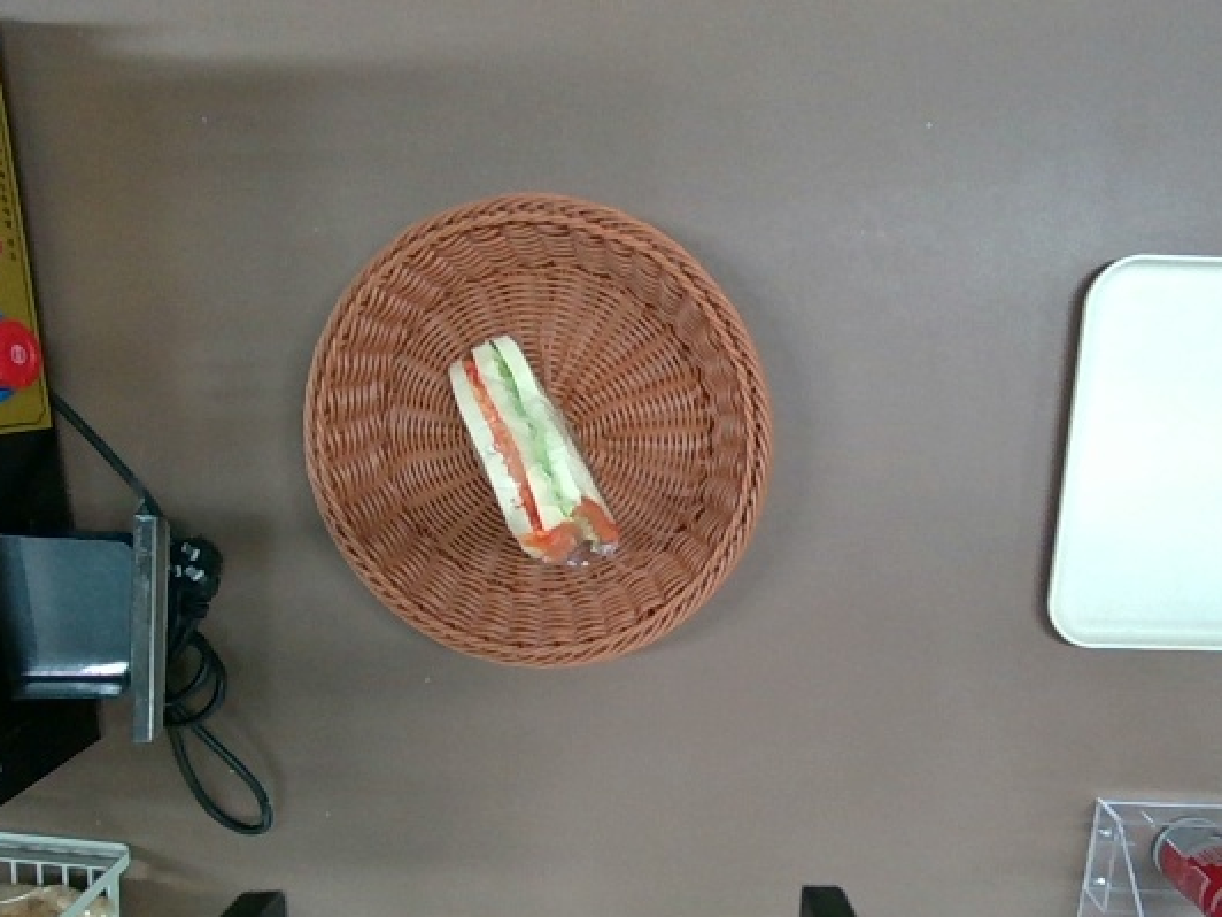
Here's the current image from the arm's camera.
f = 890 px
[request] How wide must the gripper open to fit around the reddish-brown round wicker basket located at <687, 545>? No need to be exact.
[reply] Approximately 29 centimetres.
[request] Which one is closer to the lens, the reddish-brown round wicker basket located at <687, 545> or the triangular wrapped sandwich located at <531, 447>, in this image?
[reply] The triangular wrapped sandwich.
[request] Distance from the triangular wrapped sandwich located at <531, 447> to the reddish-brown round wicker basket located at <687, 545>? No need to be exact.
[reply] Approximately 14 centimetres.
